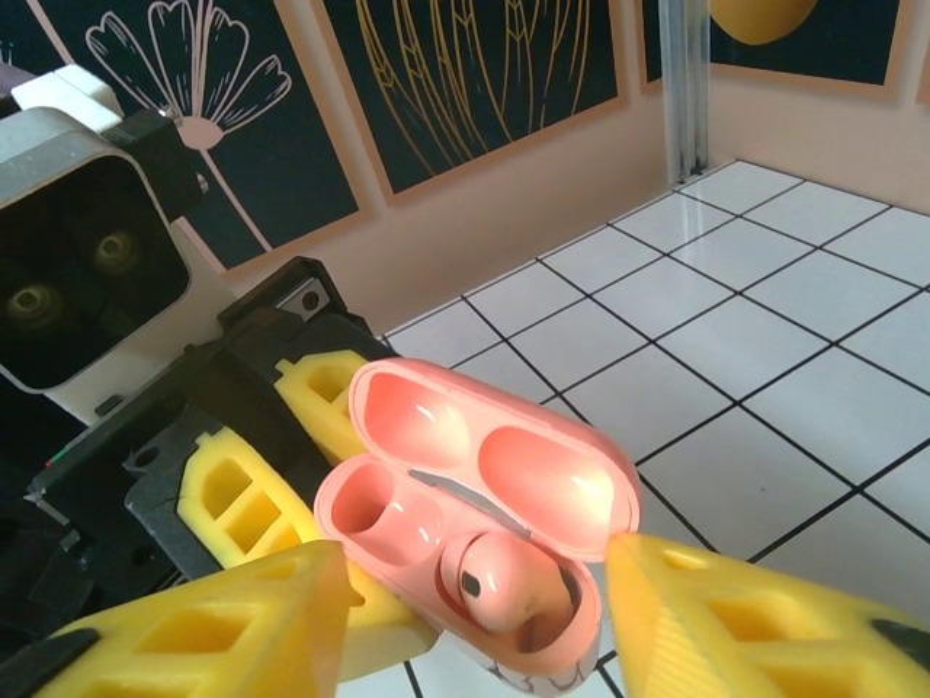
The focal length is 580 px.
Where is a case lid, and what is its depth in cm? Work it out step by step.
Pixel: (430, 420)
Opposite edges: (356, 374), (638, 524)
Apparent span = √((638 − 356)² + (524 − 374)²) = 319 px
Physical span ≈ 5.8 cm
Distance = focal length × physical span / apparent span = 580 × 5.8 / 319 = 10.5 cm
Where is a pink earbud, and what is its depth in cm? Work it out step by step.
Pixel: (509, 582)
Opposite edges: (453, 543), (563, 629)
Apparent span = √((563 − 453)² + (629 − 543)²) = 140 px
Physical span ≈ 2.2 cm
Distance = focal length × physical span / apparent span = 580 × 2.2 / 140 = 9.1 cm
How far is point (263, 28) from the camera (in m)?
0.52
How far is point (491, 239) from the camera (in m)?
0.73
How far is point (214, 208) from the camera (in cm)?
57.8
